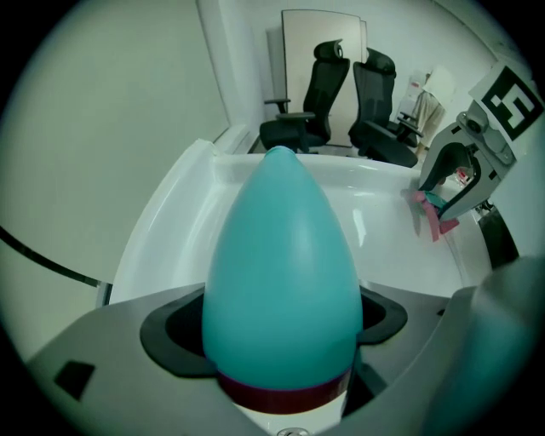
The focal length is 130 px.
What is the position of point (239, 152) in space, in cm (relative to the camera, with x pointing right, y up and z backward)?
(-40.7, 71.6, -130.3)

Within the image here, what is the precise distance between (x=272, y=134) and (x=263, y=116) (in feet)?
4.14

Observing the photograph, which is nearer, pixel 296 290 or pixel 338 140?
pixel 296 290

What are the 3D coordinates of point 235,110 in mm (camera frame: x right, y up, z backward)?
(-464, 1212, -1165)

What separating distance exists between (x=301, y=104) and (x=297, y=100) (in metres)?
0.07

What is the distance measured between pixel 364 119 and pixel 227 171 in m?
1.28

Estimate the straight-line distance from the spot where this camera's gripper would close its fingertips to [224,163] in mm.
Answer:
171

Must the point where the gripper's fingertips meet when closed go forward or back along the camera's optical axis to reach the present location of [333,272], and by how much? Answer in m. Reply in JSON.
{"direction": "back", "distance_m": 0.051}

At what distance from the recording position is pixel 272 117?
1905 mm

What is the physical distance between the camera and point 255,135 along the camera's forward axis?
5.339ft

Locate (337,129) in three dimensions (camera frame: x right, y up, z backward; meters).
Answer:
(0.861, 1.256, -1.510)

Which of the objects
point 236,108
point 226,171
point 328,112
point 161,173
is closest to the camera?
point 226,171

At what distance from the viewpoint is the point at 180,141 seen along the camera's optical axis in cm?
74.9

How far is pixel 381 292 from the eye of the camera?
64 millimetres

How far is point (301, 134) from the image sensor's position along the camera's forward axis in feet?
2.69

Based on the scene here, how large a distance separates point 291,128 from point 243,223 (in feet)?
3.75

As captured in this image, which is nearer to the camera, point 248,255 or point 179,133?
point 248,255

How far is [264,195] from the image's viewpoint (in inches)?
2.91

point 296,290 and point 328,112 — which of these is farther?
point 328,112

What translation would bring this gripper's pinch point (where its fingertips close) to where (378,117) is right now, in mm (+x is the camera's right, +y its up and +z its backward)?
(924, 970, -703)

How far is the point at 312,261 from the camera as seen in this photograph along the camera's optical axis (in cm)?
5.8

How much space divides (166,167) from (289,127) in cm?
98.7

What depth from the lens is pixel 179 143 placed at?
741 millimetres

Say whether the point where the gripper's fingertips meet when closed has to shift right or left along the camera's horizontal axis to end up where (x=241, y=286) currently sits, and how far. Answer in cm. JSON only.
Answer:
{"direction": "left", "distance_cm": 2.4}

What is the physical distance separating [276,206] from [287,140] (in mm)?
1036

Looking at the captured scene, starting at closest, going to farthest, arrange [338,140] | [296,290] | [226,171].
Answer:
[296,290], [226,171], [338,140]

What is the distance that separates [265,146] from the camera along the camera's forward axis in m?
0.95
